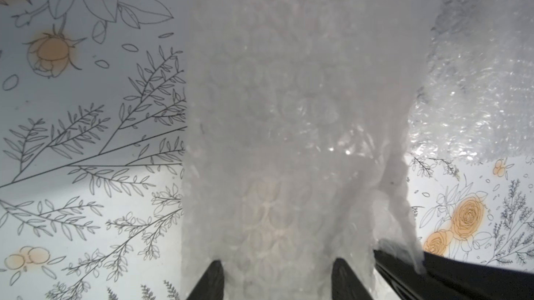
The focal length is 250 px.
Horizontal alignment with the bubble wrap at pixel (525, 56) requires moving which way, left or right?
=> right
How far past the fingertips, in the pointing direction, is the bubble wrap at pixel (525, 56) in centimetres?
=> 15.4
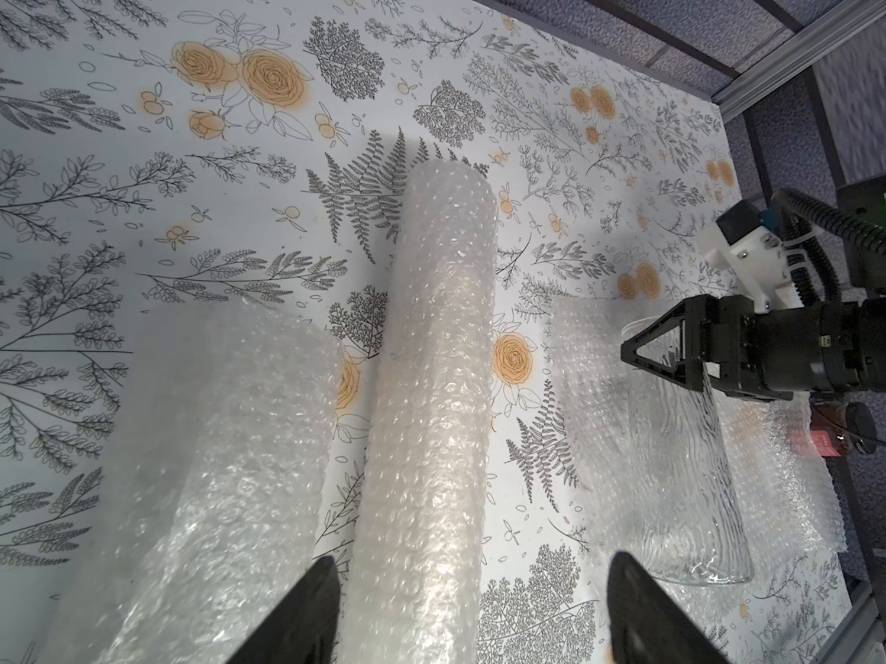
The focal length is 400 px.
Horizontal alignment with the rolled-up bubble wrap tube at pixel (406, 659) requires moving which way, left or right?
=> left
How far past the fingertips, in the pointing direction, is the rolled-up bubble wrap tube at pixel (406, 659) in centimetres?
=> 4.2
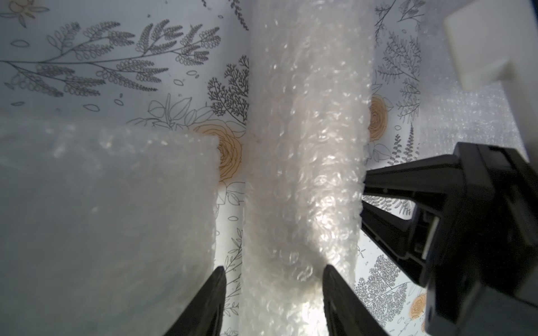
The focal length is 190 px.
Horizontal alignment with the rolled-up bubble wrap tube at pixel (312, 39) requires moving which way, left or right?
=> right
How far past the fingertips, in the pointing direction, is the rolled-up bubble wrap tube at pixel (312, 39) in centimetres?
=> 3.9
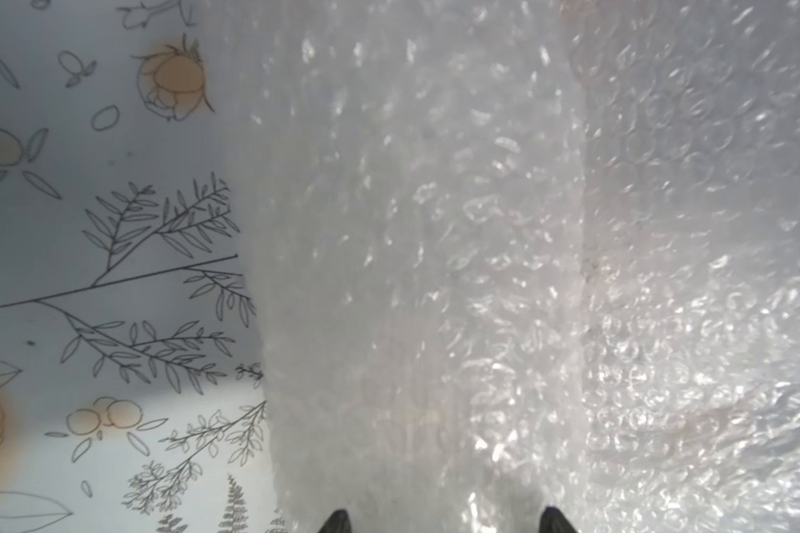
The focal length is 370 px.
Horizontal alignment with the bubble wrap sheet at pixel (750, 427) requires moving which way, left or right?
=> right
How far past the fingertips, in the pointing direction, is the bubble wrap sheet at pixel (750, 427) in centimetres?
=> 3.3
